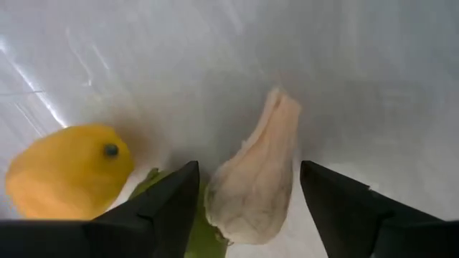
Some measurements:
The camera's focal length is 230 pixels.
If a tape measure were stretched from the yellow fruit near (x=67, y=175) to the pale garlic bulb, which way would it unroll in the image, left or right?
right
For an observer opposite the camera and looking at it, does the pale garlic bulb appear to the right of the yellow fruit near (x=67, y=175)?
no
